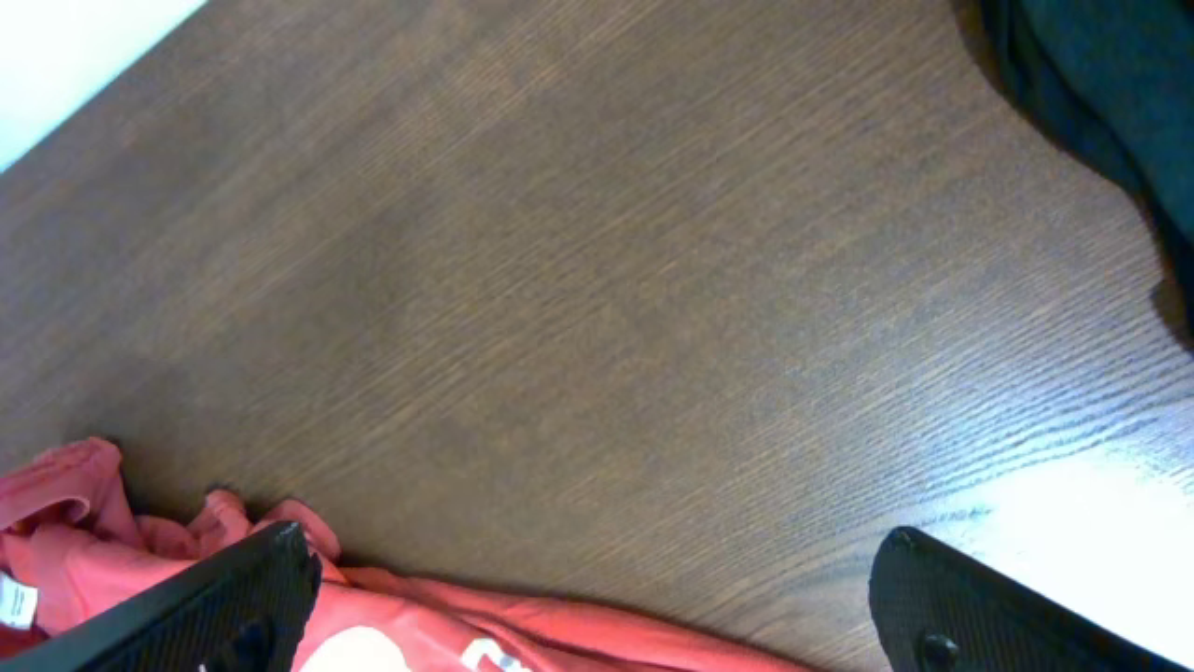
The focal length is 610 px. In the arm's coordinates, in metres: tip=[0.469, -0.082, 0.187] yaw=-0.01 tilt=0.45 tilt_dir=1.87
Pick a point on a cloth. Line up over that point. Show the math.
Cloth: pixel (88, 551)
Where the gripper would land: (654, 408)
Gap right in the image ≈ -0.266 m
Gap up in the image ≈ -0.070 m
Image right, in the arm's axes = (cos(yaw), sin(yaw)) = (cos(-0.01), sin(-0.01)) = (1.000, -0.010)
Image up, in the arm's axes = (-sin(yaw), cos(yaw)) = (0.010, 1.000)
Move = gap right · image right + gap up · image up = -0.266 · (1.000, -0.010) + (-0.070) · (0.010, 1.000) = (-0.267, -0.067) m
Target = tip + move = (0.469, -0.082) + (-0.267, -0.067) = (0.202, -0.149) m
Length of the move = √((-0.267)² + (-0.067)²) = 0.275 m
Lined up before moving (within 0.02 m)? 0.275 ≥ 0.02, so no
